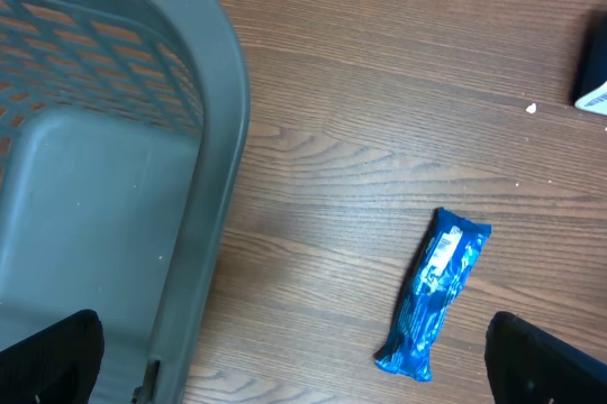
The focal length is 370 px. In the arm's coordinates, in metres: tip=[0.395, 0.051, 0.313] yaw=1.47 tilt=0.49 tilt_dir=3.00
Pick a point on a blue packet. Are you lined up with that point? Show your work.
Blue packet: at (459, 236)
Going straight down, the gripper lands at: (282, 243)
Offset right in the picture ≈ 0.188 m
Offset up in the picture ≈ 0.011 m
Picture right, in the arm's axes = (cos(yaw), sin(yaw)) = (cos(1.47), sin(1.47)) = (0.101, 0.995)
Picture up, in the arm's axes = (-sin(yaw), cos(yaw)) = (-0.995, 0.101)
Move = offset right * picture right + offset up * picture up = 0.188 * (0.101, 0.995) + 0.011 * (-0.995, 0.101) = (0.008, 0.188) m
Target = tip + move = (0.395, 0.051) + (0.008, 0.188) = (0.403, 0.239) m
Length of the move = sqrt(0.008^2 + 0.188^2) = 0.188 m
Lined up (within 0.02 m)? 0.188 >= 0.02, so no
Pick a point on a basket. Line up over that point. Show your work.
Basket: at (89, 101)
Going straight down, the gripper lands at: (282, 243)
Offset right in the picture ≈ -0.197 m
Offset up in the picture ≈ 0.145 m
Picture right, in the arm's axes = (cos(yaw), sin(yaw)) = (cos(1.47), sin(1.47)) = (0.101, 0.995)
Picture up, in the arm's axes = (-sin(yaw), cos(yaw)) = (-0.995, 0.101)
Move = offset right * picture right + offset up * picture up = -0.197 * (0.101, 0.995) + 0.145 * (-0.995, 0.101) = (-0.164, -0.181) m
Target = tip + move = (0.395, 0.051) + (-0.164, -0.181) = (0.231, -0.130) m
Length of the move = sqrt((-0.164)^2 + (-0.181)^2) = 0.244 m
Already lined up (within 0.02 m)? 0.244 >= 0.02, so no
